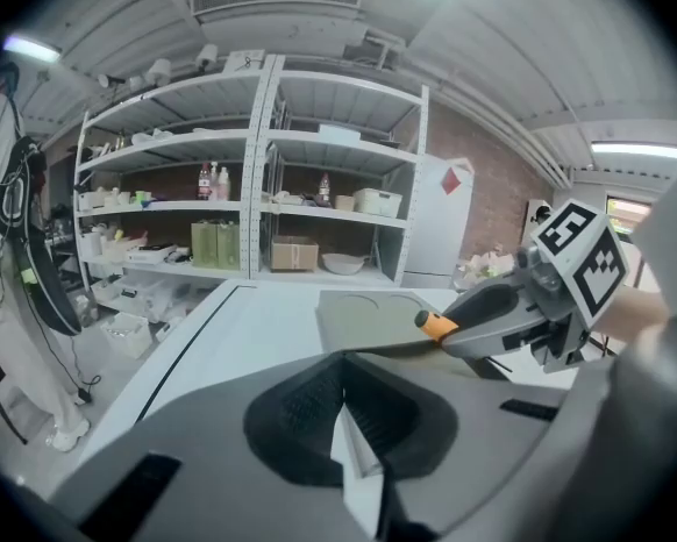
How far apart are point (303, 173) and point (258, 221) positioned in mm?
772

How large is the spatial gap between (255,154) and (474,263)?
110.5 centimetres

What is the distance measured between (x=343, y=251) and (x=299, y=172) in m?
0.848

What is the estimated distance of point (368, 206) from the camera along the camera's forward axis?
995mm

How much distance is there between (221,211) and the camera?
4.497ft

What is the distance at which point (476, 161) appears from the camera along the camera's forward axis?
161.4 cm

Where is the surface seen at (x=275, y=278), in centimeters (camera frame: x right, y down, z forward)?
(-39.2, 4.7, 104.9)

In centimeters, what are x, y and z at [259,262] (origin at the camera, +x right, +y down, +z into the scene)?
(-52.3, -5.8, 111.0)

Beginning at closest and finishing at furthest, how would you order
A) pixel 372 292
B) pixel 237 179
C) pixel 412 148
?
pixel 372 292 < pixel 412 148 < pixel 237 179

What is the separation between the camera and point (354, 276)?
121.8cm

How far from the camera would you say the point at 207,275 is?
96.6 cm

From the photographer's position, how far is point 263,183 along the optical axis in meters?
1.368

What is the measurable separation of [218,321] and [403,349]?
1.102 ft

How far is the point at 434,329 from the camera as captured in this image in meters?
0.165

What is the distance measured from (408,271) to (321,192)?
2.715 feet

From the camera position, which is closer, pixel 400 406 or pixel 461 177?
pixel 400 406

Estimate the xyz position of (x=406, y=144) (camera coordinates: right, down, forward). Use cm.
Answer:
(69.7, -129.0, 150.0)

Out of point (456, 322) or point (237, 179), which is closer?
point (456, 322)

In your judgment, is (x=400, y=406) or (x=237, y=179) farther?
(x=237, y=179)

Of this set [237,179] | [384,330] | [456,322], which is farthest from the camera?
[237,179]

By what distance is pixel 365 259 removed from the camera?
1697 mm

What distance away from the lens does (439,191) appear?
107.4 centimetres

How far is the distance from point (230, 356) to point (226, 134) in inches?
44.94
